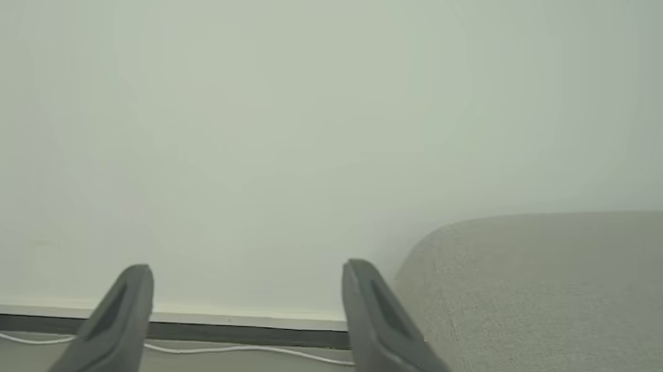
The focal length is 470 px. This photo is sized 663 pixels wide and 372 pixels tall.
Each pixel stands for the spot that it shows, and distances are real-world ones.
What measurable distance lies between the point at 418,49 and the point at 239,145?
265mm

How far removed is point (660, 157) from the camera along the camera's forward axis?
696 mm

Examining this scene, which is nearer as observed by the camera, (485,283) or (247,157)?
(485,283)

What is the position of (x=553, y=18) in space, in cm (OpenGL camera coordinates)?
(24.7, 19.0, -61.2)

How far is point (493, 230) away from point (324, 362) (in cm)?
42.7

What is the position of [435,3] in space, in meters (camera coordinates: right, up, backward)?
(0.114, 0.212, -0.601)

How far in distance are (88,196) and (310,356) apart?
47.6 centimetres

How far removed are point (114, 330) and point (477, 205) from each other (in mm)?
694

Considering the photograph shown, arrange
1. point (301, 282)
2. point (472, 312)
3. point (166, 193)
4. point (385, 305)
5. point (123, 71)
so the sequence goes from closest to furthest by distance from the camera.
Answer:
point (385, 305)
point (472, 312)
point (123, 71)
point (166, 193)
point (301, 282)

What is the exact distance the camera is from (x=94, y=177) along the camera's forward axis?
69.7cm

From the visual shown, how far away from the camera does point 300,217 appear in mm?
736

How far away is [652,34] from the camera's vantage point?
0.62 m

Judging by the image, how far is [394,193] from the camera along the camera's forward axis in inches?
28.28

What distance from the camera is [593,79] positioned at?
64.6cm

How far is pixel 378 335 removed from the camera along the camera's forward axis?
8.7cm

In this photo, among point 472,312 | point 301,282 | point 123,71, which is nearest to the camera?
point 472,312

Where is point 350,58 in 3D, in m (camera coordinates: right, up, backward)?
(0.018, 0.161, -0.627)

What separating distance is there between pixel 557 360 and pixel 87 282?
0.76 m

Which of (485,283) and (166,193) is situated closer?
(485,283)

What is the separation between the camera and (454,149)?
687mm

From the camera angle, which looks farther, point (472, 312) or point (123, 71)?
point (123, 71)

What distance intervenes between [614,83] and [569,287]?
13.35 inches

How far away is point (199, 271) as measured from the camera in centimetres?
78.6
